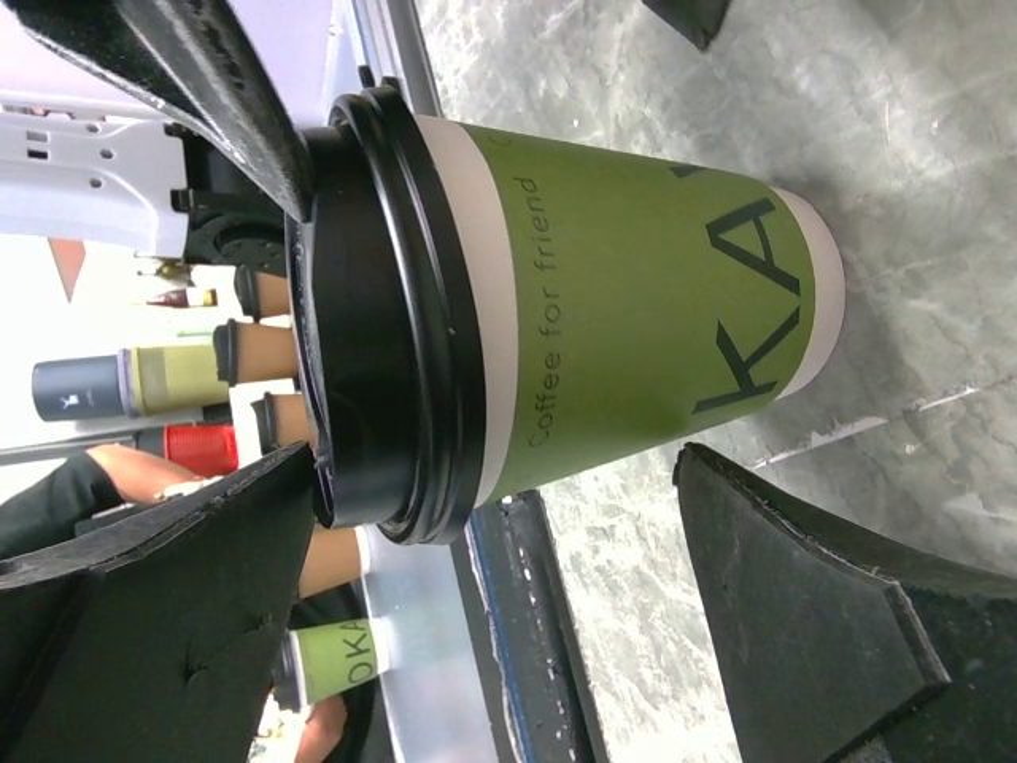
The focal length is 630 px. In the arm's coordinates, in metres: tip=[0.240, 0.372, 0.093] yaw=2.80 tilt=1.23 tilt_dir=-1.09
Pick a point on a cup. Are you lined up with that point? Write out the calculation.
Cup: at (528, 310)
Where the gripper would land, going straight down: (751, 419)
Gap right in the image ≈ 0.040 m, ignoring height (the point only appears left of the landing spot because of the viewpoint)
Gap up in the image ≈ 0.037 m
Image right, in the arm's axes = (cos(yaw), sin(yaw)) = (cos(2.80), sin(2.80)) = (-0.942, 0.335)
Image up, in the arm's axes = (-sin(yaw), cos(yaw)) = (-0.335, -0.942)
Move = gap right · image right + gap up · image up = 0.040 · (-0.942, 0.335) + 0.037 · (-0.335, -0.942) = (-0.050, -0.021) m
Goal = tip + move = (0.240, 0.372) + (-0.050, -0.021) = (0.190, 0.351) m
Length of the move = √((-0.050)² + (-0.021)²) = 0.054 m
Lined up (within 0.02 m)? 0.054 ≥ 0.02, so no
